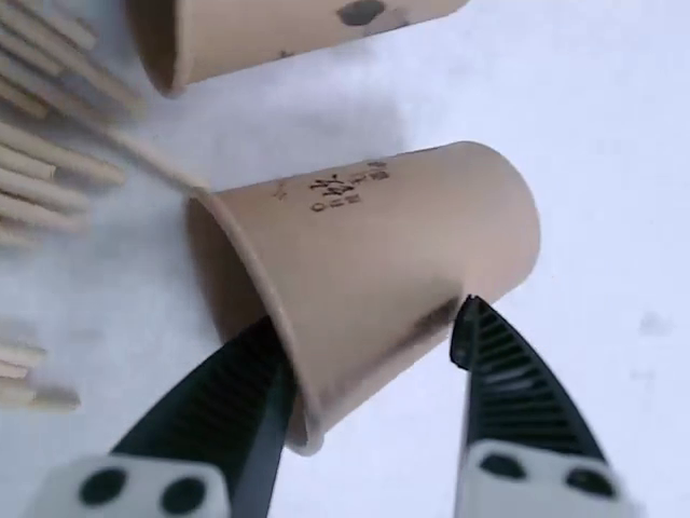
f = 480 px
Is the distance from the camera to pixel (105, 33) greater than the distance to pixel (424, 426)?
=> no
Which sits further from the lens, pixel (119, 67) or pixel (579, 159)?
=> pixel (579, 159)
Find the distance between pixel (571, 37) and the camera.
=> 20.3 cm
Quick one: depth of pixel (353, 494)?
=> 19.1 cm
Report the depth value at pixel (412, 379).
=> 19.7 cm
